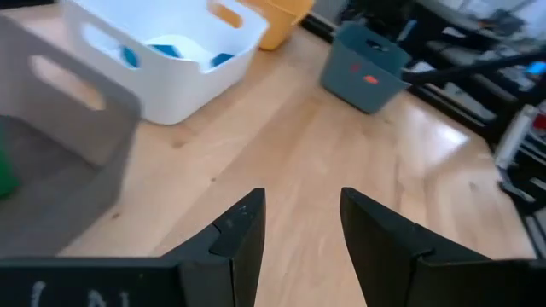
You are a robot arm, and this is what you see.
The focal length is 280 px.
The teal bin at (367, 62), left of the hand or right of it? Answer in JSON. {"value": "right"}
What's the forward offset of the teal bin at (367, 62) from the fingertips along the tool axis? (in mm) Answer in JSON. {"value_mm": 348}
